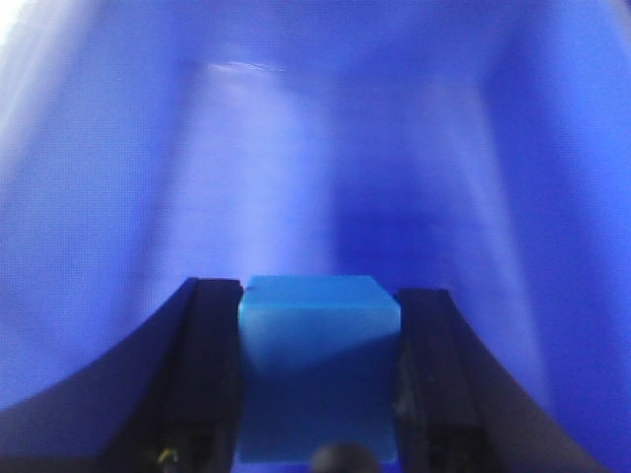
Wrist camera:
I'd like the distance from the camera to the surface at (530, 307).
35.7 cm
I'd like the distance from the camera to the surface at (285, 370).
10.1 cm
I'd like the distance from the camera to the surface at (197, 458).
7.5 cm
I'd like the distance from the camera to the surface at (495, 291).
37.2 cm
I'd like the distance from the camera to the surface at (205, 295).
11.0 cm
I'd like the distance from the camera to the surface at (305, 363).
10.1 cm
